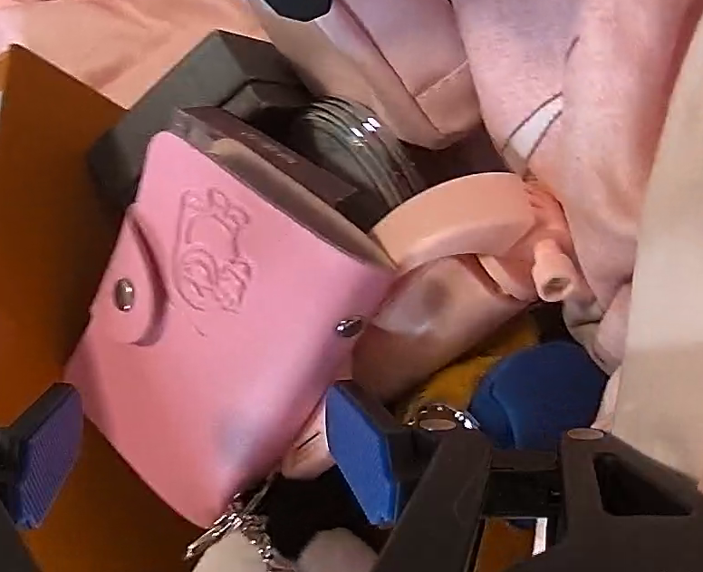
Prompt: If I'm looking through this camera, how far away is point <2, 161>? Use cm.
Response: The depth is 19.8 cm.

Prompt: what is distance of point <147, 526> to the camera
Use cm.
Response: Around 23.1 cm.

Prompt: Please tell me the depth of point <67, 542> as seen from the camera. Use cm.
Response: Roughly 19.5 cm.

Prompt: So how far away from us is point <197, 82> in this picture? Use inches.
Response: Maybe 7.9 in.

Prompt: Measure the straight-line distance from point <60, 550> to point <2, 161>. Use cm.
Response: approx 13.0 cm

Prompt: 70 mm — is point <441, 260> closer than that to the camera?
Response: no

